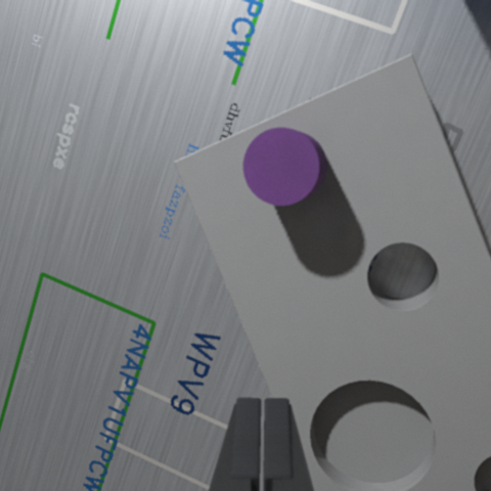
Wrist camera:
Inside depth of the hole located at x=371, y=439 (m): 0.009
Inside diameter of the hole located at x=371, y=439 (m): 0.044
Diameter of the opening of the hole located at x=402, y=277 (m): 0.024
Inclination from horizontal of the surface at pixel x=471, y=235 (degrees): 0
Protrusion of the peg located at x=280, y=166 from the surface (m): 0.022
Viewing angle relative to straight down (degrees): 17
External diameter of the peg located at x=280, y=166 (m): 0.023
